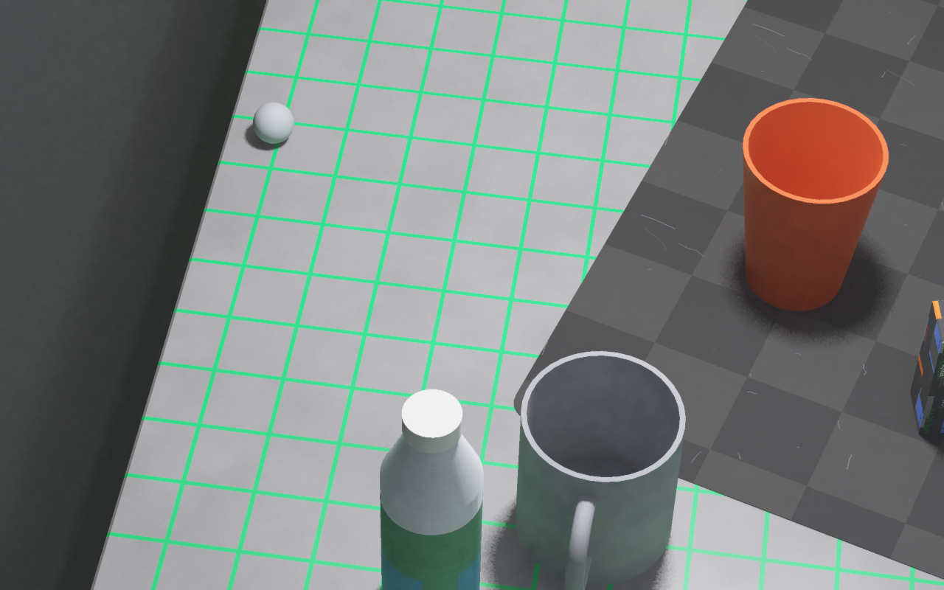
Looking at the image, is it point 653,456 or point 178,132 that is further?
point 178,132

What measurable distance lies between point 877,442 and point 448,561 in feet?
0.950

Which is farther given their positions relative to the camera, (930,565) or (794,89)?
(794,89)

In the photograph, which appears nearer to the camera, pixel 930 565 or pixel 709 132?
pixel 930 565

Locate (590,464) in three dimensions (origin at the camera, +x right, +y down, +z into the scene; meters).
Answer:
(0.067, 0.096, 1.411)

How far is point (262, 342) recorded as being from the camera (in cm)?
147.0

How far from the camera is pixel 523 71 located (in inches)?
63.78

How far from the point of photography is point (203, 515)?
1.389 meters

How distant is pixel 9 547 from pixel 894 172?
0.595 meters

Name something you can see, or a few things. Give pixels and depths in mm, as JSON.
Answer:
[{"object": "mug", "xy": [599, 438], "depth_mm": 1400}, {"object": "ball", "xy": [273, 122], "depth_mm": 1555}]

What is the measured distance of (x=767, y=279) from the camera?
1477mm

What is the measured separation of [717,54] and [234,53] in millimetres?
409

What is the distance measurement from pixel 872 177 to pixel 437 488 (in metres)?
0.361

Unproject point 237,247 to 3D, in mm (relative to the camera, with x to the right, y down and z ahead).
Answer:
(-143, -29, 1518)

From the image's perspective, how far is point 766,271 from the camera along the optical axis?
147.0cm

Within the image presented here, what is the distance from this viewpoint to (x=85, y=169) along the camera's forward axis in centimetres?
145.5

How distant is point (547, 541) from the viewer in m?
1.348

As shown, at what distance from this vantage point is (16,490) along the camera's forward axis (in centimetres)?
138.9
